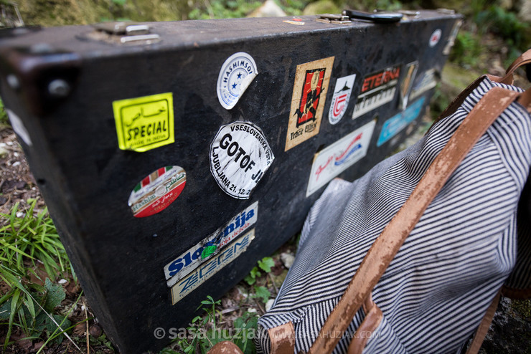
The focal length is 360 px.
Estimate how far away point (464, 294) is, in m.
0.40
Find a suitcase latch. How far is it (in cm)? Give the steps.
Position in the image: (126, 33)
Endpoints: (94, 26), (160, 38)
Span in the image = sqrt((160 - 94)**2 + (38 - 26)**2) = 67 px
Physical span ~ 5.8 cm
Depth = focal length * physical span / span in the image = 360 * 5.8 / 67 = 31.2 cm
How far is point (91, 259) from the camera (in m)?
0.34
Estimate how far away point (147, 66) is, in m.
0.31
